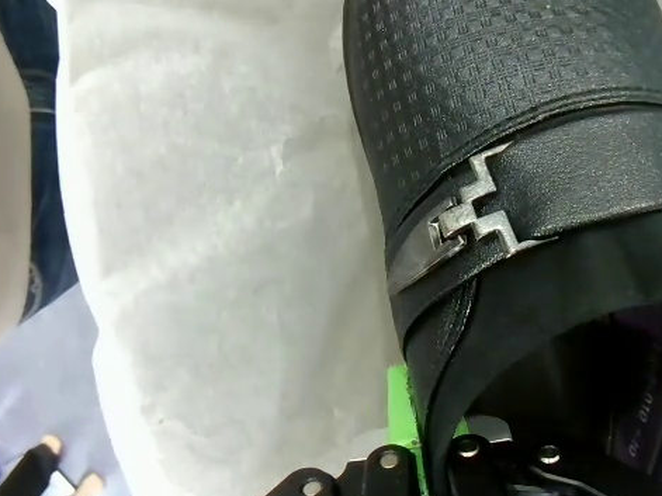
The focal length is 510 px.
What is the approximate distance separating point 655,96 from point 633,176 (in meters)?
0.022

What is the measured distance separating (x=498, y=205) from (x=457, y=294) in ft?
0.065

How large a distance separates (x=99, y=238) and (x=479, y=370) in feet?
0.322

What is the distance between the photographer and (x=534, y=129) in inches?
3.74

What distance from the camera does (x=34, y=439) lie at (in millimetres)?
1662

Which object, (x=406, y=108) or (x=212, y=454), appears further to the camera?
(x=212, y=454)

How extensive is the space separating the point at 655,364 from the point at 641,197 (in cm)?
5.7

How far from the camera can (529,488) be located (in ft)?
0.313

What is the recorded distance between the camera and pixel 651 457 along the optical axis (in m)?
0.115

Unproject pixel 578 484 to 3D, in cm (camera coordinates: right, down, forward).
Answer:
(5.0, 4.8, 8.8)

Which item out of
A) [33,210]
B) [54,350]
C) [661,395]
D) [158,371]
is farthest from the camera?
[54,350]

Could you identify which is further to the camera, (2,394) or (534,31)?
(2,394)

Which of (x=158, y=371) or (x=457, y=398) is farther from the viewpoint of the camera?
(x=158, y=371)

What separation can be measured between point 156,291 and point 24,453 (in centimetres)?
215.0

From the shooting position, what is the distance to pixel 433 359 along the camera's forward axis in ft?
0.356

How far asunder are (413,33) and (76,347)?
5.305ft

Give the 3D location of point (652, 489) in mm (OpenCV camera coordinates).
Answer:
(64, 48, 80)

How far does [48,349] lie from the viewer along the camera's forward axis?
1.484 meters

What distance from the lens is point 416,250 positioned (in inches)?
4.43

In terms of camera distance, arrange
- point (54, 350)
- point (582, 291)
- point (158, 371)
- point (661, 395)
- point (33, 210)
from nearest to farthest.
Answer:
point (582, 291) → point (661, 395) → point (158, 371) → point (33, 210) → point (54, 350)

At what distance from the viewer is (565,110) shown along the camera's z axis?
9.3 centimetres

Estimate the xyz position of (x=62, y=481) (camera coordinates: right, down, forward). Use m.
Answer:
(-1.061, 0.895, 1.659)

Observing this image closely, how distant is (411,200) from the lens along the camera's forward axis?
0.115 meters
